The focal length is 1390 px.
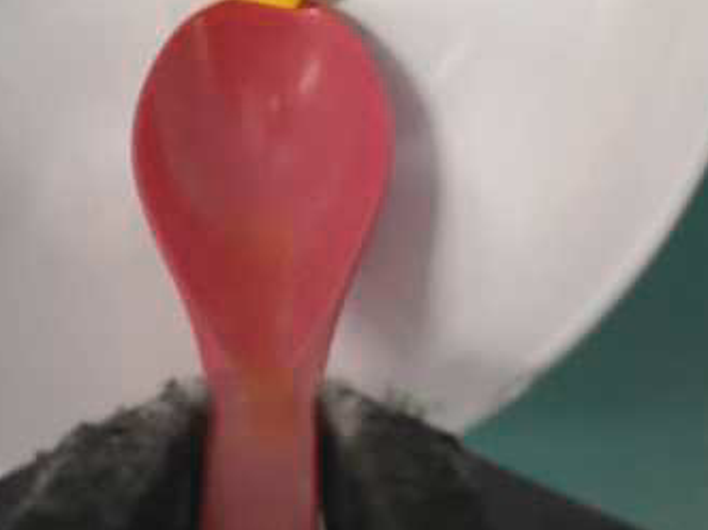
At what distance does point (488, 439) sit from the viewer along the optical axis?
0.806 ft

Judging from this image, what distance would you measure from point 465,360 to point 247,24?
6.0 centimetres

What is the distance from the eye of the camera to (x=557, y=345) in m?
0.162

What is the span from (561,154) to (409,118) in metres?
0.027

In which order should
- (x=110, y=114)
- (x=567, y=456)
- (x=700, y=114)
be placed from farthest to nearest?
1. (x=567, y=456)
2. (x=110, y=114)
3. (x=700, y=114)

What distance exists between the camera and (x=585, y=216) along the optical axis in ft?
0.556

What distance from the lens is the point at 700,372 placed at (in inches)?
9.33

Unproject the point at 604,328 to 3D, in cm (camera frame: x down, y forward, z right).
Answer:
(1.1, 23.7, 4.2)

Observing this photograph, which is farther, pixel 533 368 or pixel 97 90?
pixel 97 90

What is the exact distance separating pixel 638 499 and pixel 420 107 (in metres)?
0.089

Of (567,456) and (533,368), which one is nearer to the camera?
(533,368)

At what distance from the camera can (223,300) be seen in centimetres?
17.2

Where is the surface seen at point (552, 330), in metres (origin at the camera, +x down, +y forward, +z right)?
(0.008, 0.163, 0.023)

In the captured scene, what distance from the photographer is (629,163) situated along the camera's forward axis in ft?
0.550

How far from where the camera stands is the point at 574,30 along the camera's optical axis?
18.2 centimetres

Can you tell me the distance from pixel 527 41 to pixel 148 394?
6.8 centimetres

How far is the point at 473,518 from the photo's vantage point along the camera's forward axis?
4.08 inches

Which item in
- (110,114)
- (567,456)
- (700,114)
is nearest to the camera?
(700,114)

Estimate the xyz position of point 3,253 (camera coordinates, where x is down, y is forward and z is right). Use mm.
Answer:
(-2, 193, -49)

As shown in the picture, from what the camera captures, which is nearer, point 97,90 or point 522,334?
point 522,334

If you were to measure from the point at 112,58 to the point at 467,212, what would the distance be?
0.064 m

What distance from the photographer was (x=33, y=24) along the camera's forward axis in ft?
0.691
